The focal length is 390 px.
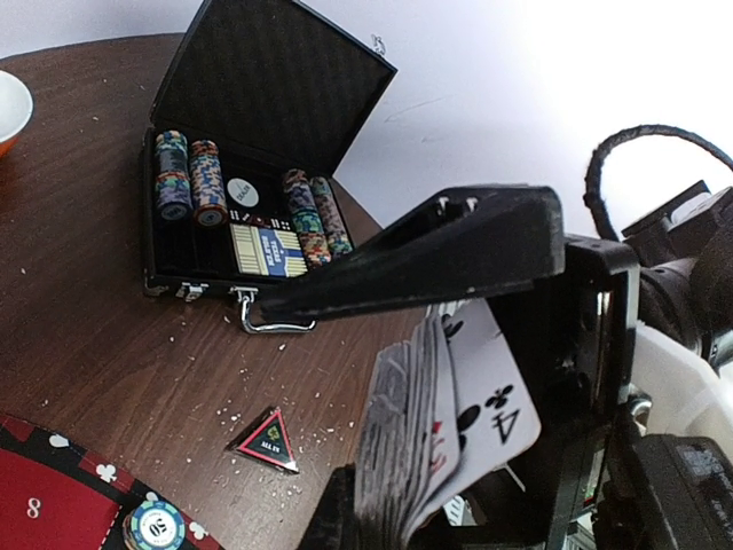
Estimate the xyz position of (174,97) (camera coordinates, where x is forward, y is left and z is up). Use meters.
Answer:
(0.368, 0.235, 0.218)

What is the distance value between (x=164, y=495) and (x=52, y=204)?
0.28m

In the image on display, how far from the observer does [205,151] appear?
400mm

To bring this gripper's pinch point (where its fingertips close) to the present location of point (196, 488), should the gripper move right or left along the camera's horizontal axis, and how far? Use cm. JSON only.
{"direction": "left", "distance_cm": 14.7}

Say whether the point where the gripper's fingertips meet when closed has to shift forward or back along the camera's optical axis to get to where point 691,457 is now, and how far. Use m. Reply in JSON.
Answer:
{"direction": "back", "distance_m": 0.040}

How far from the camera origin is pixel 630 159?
1.792 feet

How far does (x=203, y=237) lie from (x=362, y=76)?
320 millimetres

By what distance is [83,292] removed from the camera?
0.27 meters

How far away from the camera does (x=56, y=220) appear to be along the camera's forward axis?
0.27 meters

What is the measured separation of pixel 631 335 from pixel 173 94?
473 mm

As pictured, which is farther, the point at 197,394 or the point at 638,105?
the point at 638,105

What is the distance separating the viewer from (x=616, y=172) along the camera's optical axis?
0.57m

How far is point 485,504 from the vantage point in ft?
0.41

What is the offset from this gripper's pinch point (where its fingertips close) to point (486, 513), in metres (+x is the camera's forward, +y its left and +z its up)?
(0.028, -0.039, -0.031)

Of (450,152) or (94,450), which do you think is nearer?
(94,450)

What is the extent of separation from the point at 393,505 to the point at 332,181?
65.7 centimetres

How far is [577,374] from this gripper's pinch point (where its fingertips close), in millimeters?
66

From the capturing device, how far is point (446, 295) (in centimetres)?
8.8

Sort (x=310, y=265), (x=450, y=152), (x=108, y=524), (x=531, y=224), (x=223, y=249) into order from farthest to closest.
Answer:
(x=450, y=152), (x=310, y=265), (x=223, y=249), (x=108, y=524), (x=531, y=224)

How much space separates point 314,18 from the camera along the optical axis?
398 mm

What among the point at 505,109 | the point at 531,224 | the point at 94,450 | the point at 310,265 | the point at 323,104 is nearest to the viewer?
the point at 531,224

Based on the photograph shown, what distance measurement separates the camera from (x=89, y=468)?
0.20 metres

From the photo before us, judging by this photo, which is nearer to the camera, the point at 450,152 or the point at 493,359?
the point at 493,359

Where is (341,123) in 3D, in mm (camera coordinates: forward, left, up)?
(536, 53, 241)

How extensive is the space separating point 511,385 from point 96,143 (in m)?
0.47

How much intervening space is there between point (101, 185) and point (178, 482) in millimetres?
300

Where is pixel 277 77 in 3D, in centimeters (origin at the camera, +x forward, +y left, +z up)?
(43.1, 12.7, 26.5)
